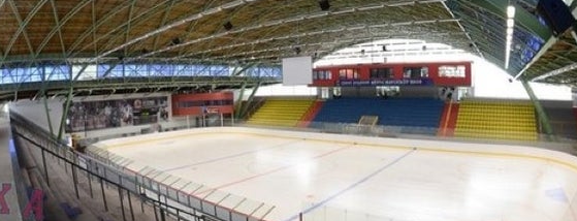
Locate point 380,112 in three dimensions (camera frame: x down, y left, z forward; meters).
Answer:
(0.14, -8.48, 34.10)

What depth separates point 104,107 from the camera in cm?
3638

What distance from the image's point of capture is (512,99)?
3143cm

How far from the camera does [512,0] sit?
985 cm

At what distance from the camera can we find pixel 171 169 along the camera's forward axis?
20916 millimetres

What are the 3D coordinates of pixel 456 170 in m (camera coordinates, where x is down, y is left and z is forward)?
(3.17, -8.84, 19.28)

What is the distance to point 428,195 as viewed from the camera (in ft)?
49.1

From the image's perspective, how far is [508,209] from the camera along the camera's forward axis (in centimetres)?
1321

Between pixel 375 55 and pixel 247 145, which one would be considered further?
pixel 375 55

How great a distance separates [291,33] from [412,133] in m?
13.1

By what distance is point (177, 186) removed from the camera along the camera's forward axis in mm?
15985

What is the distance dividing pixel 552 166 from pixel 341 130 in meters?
14.3

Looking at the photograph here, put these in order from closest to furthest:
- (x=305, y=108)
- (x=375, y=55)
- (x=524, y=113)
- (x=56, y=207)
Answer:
(x=56, y=207), (x=524, y=113), (x=305, y=108), (x=375, y=55)

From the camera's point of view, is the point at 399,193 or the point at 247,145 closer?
the point at 399,193

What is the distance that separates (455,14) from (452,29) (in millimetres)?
8262

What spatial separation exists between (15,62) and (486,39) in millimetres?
29723

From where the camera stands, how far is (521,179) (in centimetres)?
1724

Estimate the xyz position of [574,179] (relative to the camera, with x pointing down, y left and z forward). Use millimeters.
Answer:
(3209, -13376, 16956)

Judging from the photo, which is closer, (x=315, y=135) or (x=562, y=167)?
(x=562, y=167)

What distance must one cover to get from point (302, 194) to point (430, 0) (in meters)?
10.4

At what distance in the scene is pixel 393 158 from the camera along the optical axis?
2291 centimetres

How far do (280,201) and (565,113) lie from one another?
26160 mm

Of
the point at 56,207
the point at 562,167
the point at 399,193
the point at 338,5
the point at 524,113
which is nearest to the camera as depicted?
the point at 56,207
